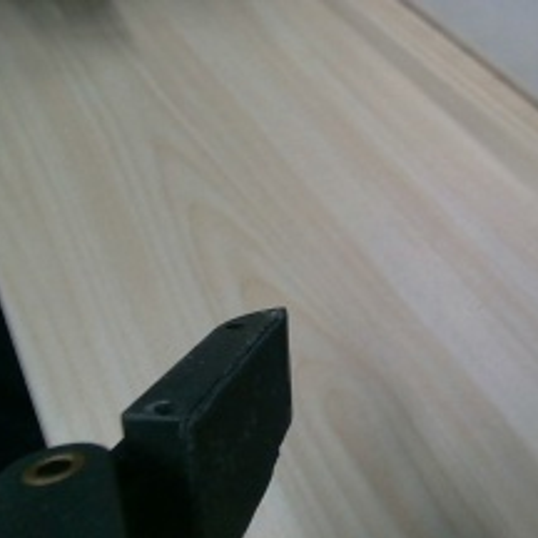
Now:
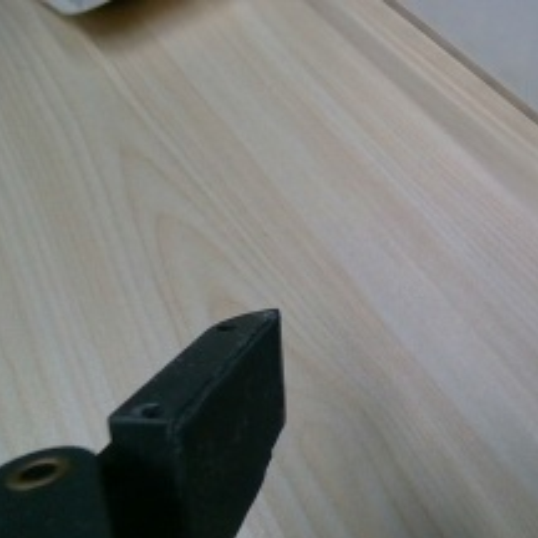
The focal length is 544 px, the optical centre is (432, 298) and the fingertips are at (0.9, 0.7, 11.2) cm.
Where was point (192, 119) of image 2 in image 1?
[221, 116]
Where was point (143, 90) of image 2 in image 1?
[174, 90]
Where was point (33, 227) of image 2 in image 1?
[77, 217]
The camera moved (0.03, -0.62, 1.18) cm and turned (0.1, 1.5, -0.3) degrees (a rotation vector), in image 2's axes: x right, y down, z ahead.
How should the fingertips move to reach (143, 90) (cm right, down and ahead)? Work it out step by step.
Same point in image 1: (174, 90)
Lens distortion: small
Without the rotation = (174, 90) rotated by (-0.1, -1.5, 0.3) degrees = (158, 87)
Parallax in x = 158 - 143 = 15 px
Pixels from centre = 158 - 432 = -274 px
Depth = (focal length * move right - pixels from centre * move ahead) / parallax = (544 * 0.03 - (-274) * 1.18) / 15 = (16.32 - (-323.32)) / 15 = 339.64 / 15 = 22.6 cm
Right of the camera ≈ -12.2 cm
Down from the camera ≈ -8.7 cm
From the fingertips = (right, down, depth) - fingertips = (-12.2, -8.7, 22.6) - (0.9, 0.7, 11.2) = (-13.1, -9.4, 11.4) cm
Between the fingers? no
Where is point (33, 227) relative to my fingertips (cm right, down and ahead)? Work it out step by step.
Same point in image 1: (77, 217)
Lens distortion: small
Without the rotation = (77, 217) rotated by (-0.1, -1.5, 0.3) degrees = (57, 215)
Parallax in x = 57 - 33 = 24 px
Pixels from centre = 57 - 432 = -375 px
Depth = (focal length * move right - pixels from centre * move ahead) / parallax = (544 * 0.03 - (-375) * 1.18) / 24 = (16.32 - (-442.5)) / 24 = 458.82 / 24 = 19.1 cm
Right of the camera ≈ -14.2 cm
Down from the camera ≈ -2.5 cm
From the fingertips = (right, down, depth) - fingertips = (-14.2, -2.5, 19.1) - (0.9, 0.7, 11.2) = (-15.1, -3.2, 7.9) cm
Between the fingers? no
